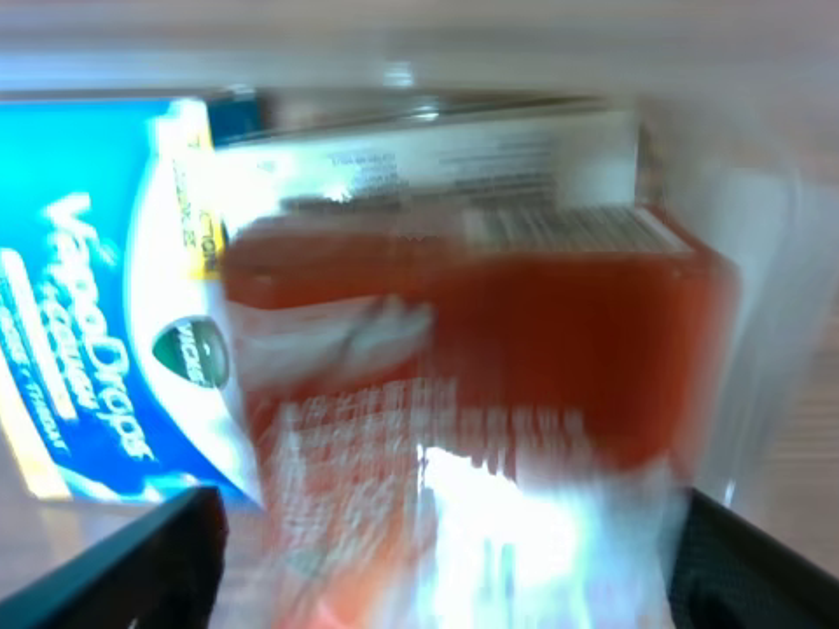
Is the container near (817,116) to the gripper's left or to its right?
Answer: Right
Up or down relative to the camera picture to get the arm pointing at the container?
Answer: Up
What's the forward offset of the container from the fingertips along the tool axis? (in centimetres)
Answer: 7.3 cm
